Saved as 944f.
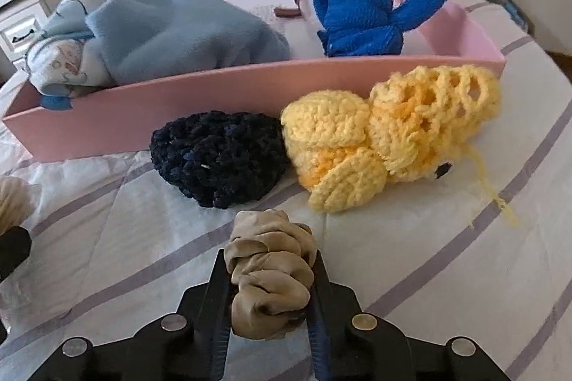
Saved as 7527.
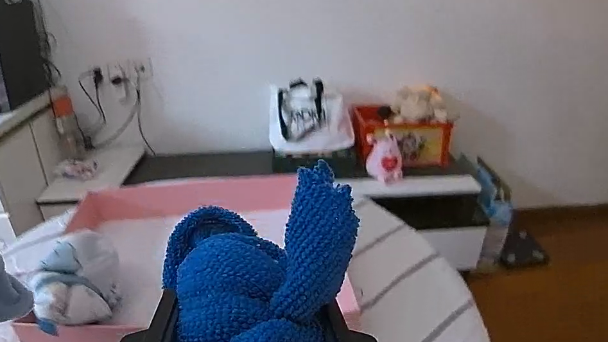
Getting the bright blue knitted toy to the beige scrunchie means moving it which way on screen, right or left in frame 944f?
left
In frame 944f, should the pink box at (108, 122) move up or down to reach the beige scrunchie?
down
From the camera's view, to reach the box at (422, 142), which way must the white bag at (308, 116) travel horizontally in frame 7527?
right
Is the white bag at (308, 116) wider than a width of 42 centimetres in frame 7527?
no
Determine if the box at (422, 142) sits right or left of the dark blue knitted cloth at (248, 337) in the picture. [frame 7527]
right
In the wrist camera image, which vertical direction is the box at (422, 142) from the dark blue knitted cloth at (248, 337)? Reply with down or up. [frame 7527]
up
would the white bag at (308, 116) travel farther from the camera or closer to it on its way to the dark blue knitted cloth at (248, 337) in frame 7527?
closer
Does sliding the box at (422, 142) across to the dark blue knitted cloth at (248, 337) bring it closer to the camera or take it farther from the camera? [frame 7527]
closer
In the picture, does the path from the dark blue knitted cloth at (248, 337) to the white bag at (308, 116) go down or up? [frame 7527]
up
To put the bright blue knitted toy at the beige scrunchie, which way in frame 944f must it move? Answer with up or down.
down
